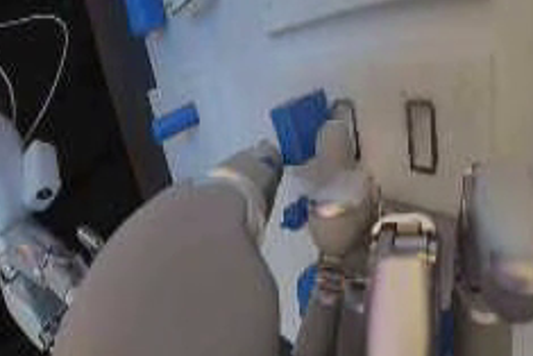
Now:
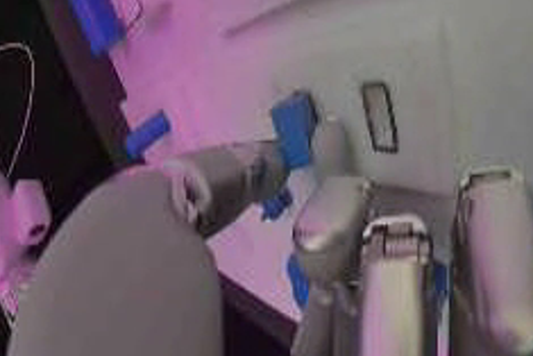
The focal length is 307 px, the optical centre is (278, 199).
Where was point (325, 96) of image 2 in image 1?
[367, 109]
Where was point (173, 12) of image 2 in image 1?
[221, 6]
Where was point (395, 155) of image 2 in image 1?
[432, 176]
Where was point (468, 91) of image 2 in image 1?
[509, 123]
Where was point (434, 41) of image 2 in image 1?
[483, 68]
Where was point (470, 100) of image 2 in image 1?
[510, 132]
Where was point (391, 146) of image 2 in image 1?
[429, 166]
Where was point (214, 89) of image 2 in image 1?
[251, 89]
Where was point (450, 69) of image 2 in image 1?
[494, 98]
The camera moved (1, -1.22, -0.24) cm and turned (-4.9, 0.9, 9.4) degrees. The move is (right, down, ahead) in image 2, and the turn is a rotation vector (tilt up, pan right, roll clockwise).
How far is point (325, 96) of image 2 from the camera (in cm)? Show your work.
Same point in image 1: (367, 109)
Lens distortion: too large to triangulate
Estimated depth ≈ 12.2 cm
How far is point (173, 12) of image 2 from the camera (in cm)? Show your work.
Same point in image 1: (221, 6)
Lens distortion: too large to triangulate
Estimated depth ≈ 17.1 cm
